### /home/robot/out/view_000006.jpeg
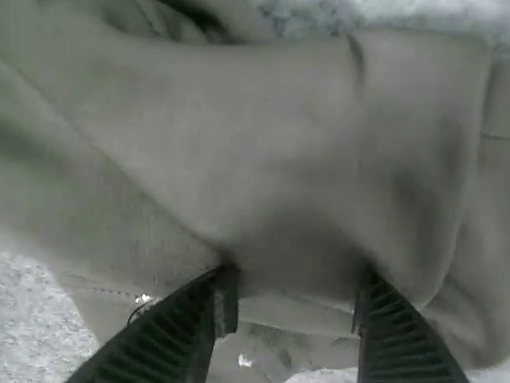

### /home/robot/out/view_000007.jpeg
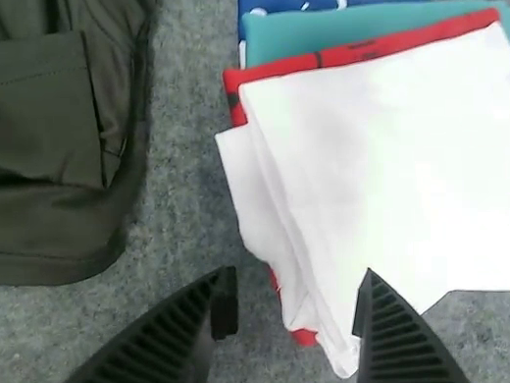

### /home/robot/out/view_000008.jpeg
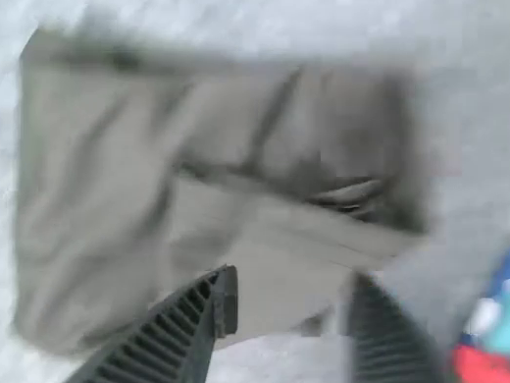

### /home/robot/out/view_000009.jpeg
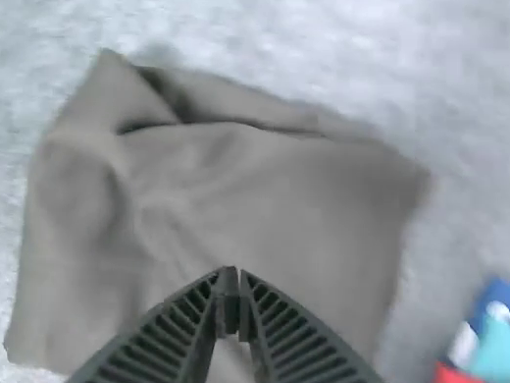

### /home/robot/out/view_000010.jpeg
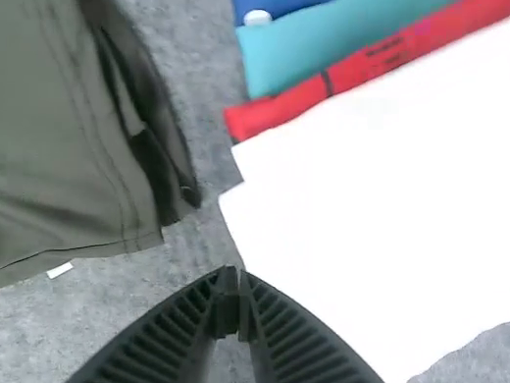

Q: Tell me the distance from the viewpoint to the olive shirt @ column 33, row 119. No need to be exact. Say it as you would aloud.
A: twenty-four centimetres
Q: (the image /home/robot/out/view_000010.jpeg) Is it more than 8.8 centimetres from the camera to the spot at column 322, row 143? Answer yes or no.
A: yes
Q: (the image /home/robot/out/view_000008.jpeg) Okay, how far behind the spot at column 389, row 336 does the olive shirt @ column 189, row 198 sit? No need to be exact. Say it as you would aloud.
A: twelve centimetres
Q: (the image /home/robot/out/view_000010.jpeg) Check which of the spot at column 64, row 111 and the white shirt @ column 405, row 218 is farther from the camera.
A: the spot at column 64, row 111
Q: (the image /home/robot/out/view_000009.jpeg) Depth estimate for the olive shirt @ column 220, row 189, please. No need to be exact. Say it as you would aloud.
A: twenty-three centimetres
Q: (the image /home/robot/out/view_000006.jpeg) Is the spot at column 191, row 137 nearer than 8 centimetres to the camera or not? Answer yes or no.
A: no
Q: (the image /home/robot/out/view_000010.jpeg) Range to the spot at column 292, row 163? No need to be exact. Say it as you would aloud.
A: nineteen centimetres
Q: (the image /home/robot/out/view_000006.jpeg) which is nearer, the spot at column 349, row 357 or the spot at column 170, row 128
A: the spot at column 170, row 128
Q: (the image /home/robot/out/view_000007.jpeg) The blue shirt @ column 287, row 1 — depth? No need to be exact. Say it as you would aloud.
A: twenty-six centimetres
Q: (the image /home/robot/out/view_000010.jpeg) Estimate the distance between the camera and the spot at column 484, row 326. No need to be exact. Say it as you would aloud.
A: twenty centimetres
